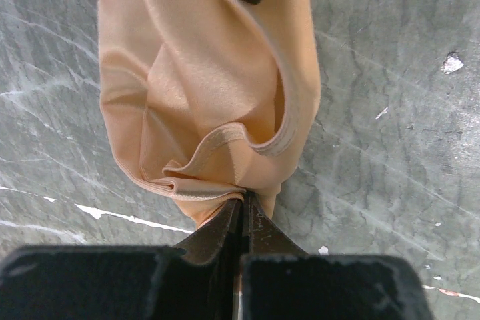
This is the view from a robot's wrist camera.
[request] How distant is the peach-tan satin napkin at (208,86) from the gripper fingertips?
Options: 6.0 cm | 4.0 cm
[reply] 6.0 cm
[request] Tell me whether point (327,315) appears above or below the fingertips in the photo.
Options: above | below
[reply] below
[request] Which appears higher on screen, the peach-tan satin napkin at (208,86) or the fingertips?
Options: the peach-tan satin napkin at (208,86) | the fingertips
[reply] the peach-tan satin napkin at (208,86)
